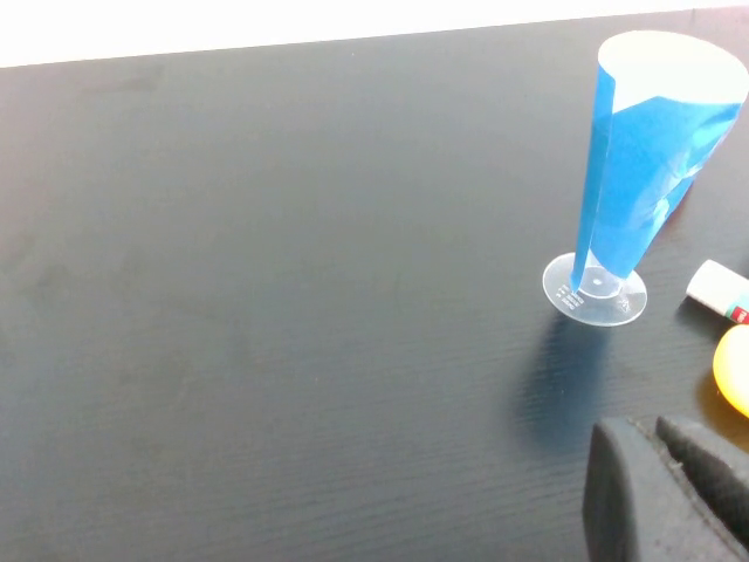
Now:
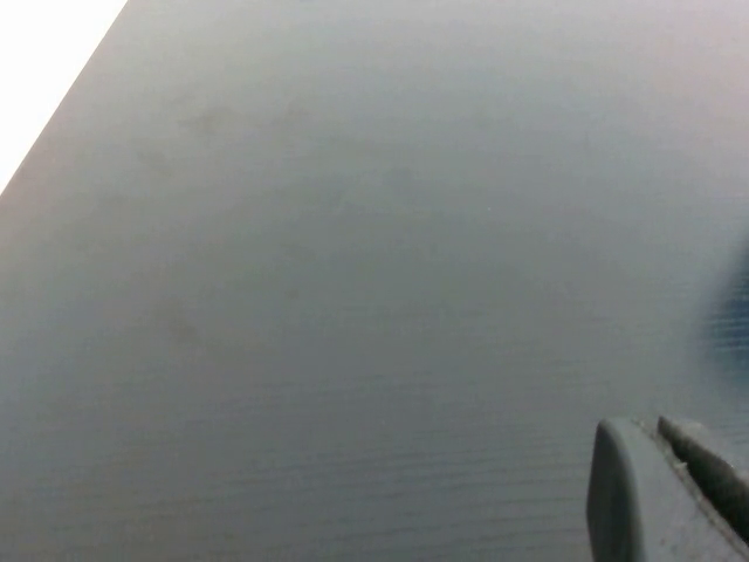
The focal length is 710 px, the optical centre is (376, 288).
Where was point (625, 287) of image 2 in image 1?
[422, 477]
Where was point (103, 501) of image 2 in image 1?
out of view
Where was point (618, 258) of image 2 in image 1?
[417, 443]
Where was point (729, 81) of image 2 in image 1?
[511, 218]
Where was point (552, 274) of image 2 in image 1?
[365, 467]
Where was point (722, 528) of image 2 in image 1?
on the gripper
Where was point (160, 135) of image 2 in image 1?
out of view
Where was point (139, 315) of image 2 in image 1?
out of view
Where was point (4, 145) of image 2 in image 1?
out of view
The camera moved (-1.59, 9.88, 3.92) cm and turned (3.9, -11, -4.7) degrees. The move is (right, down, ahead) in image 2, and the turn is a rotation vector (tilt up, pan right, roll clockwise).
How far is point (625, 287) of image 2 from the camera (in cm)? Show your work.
Match in image 1: (422, 477)
Lens distortion: small
Corrected for the turn = (422, 477) rotated by (-3.9, 11, 4.7) degrees = (546, 546)
Shift in y = 546 − 287 = 259 px
Pixels from centre = 546 − 288 = 258 px
Depth = (focal length × move down − pixels from centre × move ahead) / shift = (710 × 9.88 − 258 × 3.92) / 259 = (7014.8 − 1011.36) / 259 = 6003.44 / 259 = 23.2 cm
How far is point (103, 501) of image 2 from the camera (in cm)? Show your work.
Match in image 1: out of view, so can't triangulate
Estimated depth ≈ 18.3 cm
